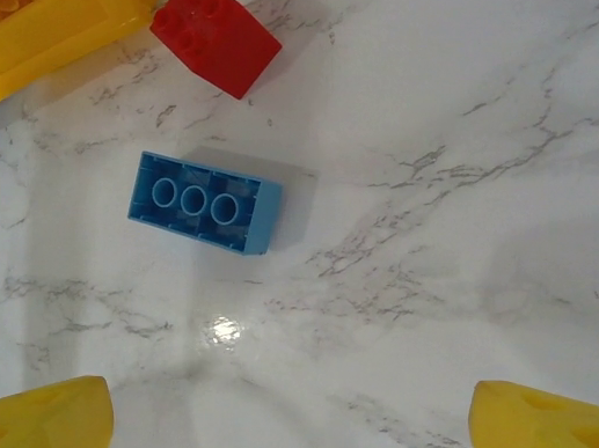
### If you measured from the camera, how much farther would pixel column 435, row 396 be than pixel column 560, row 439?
Around 10.8cm.

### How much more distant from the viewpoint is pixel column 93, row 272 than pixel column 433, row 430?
Around 6.8cm.

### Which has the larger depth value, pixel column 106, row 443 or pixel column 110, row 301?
Pixel column 110, row 301.

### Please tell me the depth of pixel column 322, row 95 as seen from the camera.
Around 19.8cm.

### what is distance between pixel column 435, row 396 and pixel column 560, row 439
Around 11.4cm.

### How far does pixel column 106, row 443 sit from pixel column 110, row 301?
Around 15.8cm.

